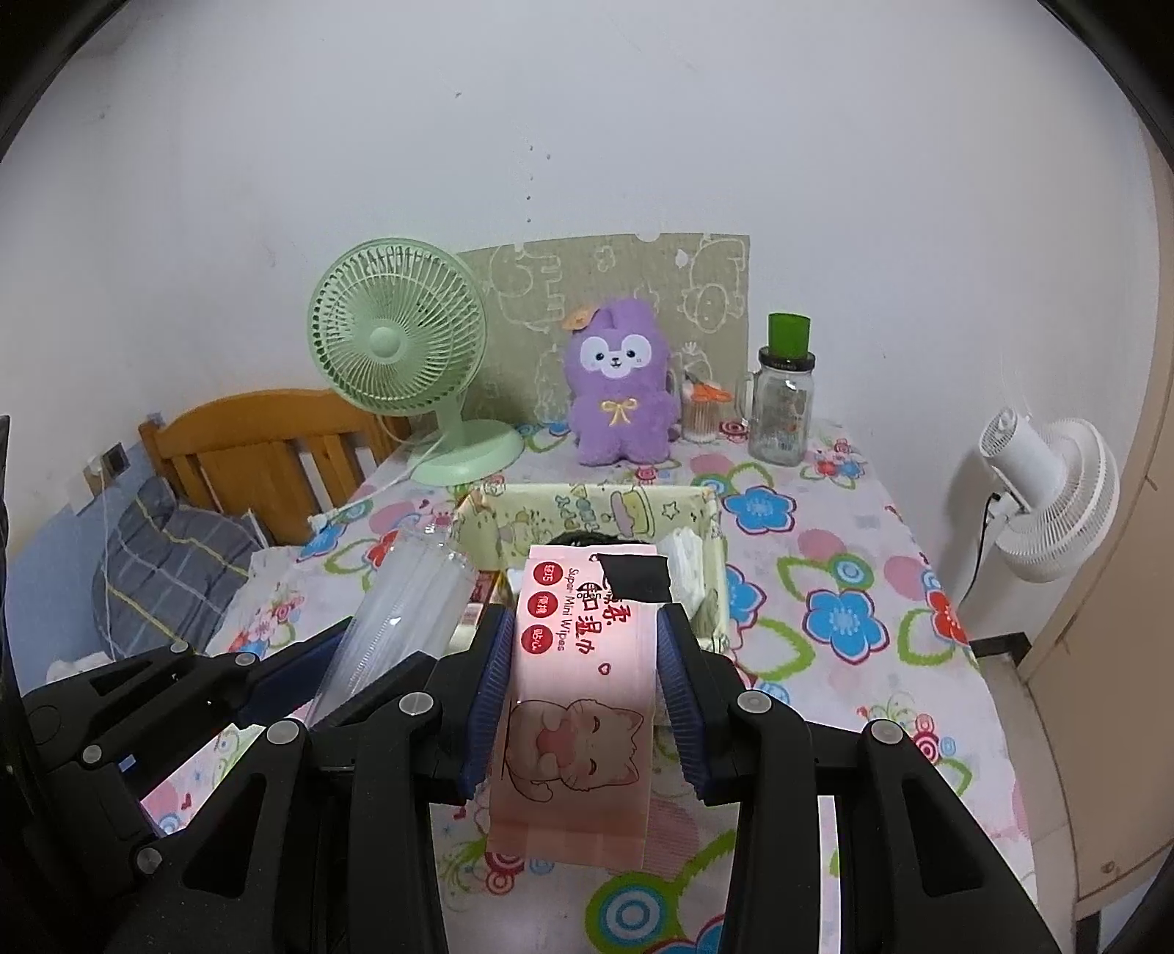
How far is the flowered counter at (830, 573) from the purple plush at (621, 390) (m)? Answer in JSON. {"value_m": 0.321}
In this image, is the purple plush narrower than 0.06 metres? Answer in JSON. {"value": false}
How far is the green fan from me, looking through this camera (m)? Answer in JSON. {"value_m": 0.440}
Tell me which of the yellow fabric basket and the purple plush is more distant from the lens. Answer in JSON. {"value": "purple plush"}
